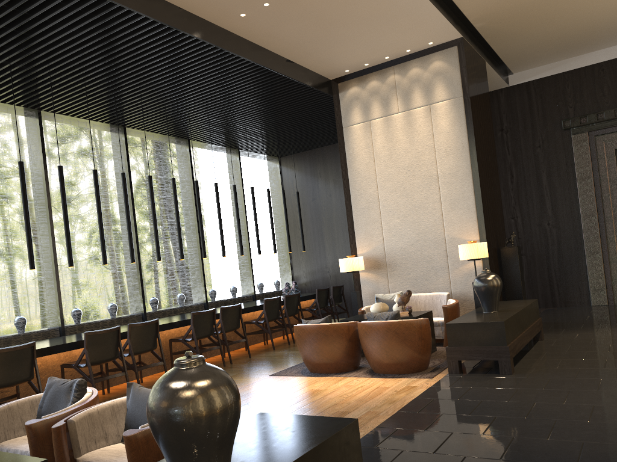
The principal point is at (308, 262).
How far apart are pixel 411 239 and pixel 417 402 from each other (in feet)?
12.6

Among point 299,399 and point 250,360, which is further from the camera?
point 250,360

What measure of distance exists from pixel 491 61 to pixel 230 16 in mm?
4800

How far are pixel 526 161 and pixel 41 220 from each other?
8.28 meters

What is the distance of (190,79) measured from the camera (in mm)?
7240

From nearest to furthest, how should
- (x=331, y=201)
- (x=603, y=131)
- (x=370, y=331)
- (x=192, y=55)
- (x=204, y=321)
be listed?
1. (x=370, y=331)
2. (x=192, y=55)
3. (x=204, y=321)
4. (x=603, y=131)
5. (x=331, y=201)

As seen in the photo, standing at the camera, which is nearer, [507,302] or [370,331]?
[370,331]

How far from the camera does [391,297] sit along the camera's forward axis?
25.4 ft

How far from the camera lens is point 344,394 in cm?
508

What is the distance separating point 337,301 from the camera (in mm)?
10550

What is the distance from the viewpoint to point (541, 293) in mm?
9845

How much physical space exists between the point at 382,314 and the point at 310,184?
716cm

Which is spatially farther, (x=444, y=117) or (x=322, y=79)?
(x=322, y=79)

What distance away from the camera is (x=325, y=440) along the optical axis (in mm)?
2237

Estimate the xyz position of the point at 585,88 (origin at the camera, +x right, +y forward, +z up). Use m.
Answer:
(4.82, 9.29, 3.04)

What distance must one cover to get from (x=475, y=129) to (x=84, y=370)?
19.9ft

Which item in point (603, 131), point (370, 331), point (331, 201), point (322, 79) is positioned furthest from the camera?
point (331, 201)

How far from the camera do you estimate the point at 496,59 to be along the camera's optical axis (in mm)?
8997

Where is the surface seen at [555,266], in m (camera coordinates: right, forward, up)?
(4.48, 9.69, -0.08)

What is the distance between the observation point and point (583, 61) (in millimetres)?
9280

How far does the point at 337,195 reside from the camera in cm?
1200

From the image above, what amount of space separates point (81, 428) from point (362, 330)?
3.32 metres

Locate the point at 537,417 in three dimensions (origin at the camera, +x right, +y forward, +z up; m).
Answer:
(1.63, 3.79, -1.10)
